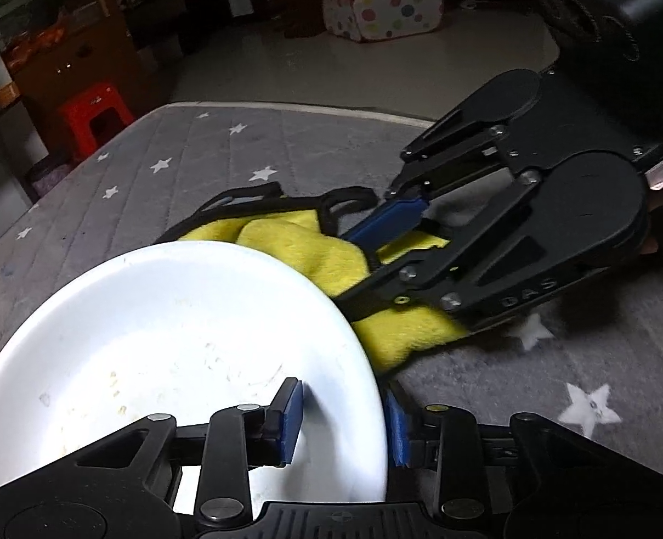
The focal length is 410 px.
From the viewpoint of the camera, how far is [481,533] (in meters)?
0.052

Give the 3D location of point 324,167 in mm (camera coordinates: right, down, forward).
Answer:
(-5, -81, 319)

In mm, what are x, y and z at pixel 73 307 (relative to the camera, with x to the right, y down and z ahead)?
(-140, 19, 189)

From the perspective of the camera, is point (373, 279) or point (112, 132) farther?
point (112, 132)

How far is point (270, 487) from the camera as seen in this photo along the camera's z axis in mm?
139

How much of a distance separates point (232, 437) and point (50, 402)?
15.9cm

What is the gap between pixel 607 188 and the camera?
0.369ft

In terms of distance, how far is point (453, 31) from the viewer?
9.433ft

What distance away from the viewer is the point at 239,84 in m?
2.570

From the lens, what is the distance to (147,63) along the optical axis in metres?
3.252

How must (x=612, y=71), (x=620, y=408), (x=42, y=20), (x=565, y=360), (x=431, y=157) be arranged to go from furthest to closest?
(x=42, y=20) > (x=431, y=157) > (x=565, y=360) > (x=620, y=408) > (x=612, y=71)

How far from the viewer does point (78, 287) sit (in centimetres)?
19.0

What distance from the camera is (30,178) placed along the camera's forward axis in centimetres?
154.7

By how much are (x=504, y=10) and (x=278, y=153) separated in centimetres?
442.3

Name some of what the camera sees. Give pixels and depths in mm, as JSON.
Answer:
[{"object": "red stool", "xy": [92, 116], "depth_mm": 1639}, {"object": "white bowl", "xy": [169, 349], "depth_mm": 194}, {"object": "yellow cloth", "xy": [312, 256], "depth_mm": 196}]

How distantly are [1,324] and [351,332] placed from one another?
321 millimetres

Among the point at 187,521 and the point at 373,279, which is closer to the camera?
the point at 187,521

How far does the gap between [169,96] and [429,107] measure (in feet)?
6.507
